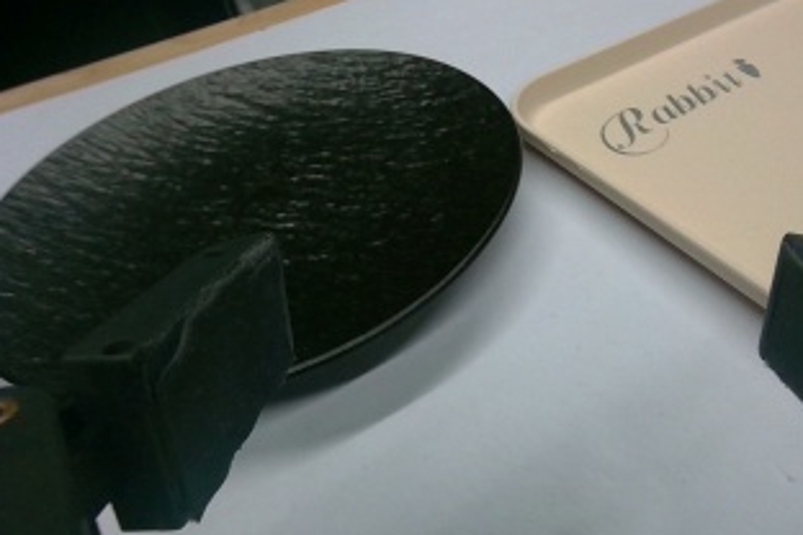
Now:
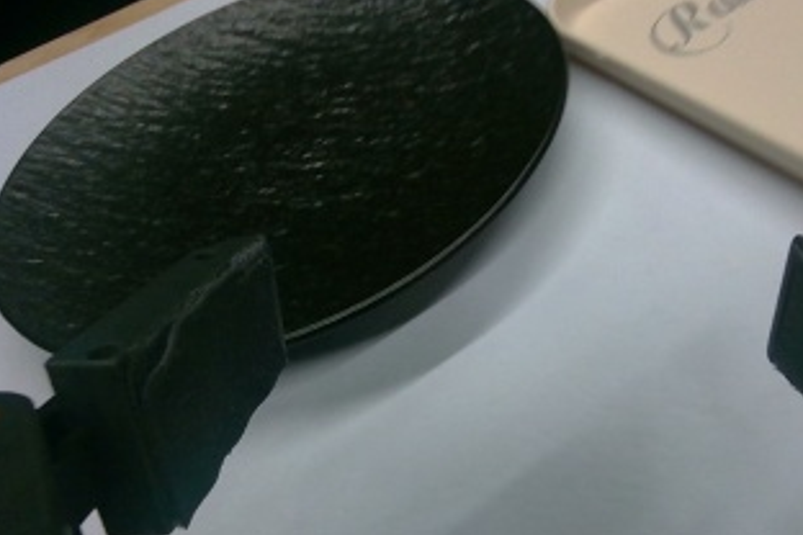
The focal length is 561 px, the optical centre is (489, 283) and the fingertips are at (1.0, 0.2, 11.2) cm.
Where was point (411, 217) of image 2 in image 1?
[370, 282]
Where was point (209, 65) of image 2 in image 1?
[198, 122]
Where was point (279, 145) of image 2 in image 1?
[255, 203]
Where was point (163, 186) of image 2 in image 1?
[140, 232]
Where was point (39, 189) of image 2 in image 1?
[19, 225]
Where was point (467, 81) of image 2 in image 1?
[433, 161]
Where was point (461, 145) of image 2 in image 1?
[422, 219]
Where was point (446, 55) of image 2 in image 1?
[417, 135]
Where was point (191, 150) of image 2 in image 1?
[171, 200]
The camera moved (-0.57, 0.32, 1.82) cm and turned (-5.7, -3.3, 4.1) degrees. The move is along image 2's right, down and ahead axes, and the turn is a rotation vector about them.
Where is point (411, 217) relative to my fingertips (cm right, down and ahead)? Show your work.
Match in image 1: (370, 282)
Lens distortion: small
With the camera's turn undone = (370, 282) rotated by (5.7, 3.3, -4.1) degrees = (401, 234)
Shift in y = 234 - 217 = 17 px
Pixels from centre = 234 - 283 = -49 px
Depth = (focal length * move down - pixels from centre * move ahead) / shift = (561 * 0.32 - (-49) * 1.82) / 17 = (179.52 - (-89.18)) / 17 = 268.7 / 17 = 15.8 cm
Right of the camera = (x - centre x) * depth / focal length = (411 - 489) * 15.8 / 561 = -2.2 cm
Down from the camera = (y - centre y) * depth / focal length = (217 - 283) * 15.8 / 561 = -1.9 cm
Offset = (right, down, depth) - fingertips = (-2.2, -1.9, 15.8) - (1.0, 0.2, 11.2) = (-3.2, -2.1, 4.6) cm
Between the fingers? no
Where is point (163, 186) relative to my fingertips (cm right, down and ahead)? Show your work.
Match in image 1: (140, 232)
Lens distortion: small, but there's too little parallax to triangulate reliably
Estimated depth: about 19.9 cm
Right of the camera = (x - centre x) * depth / focal length = (163 - 489) * 19.9 / 561 = -11.6 cm
Down from the camera = (y - centre y) * depth / focal length = (186 - 283) * 19.9 / 561 = -3.4 cm
Offset = (right, down, depth) - fingertips = (-11.6, -3.4, 19.9) - (1.0, 0.2, 11.2) = (-12.6, -3.6, 8.7) cm
Between the fingers? no
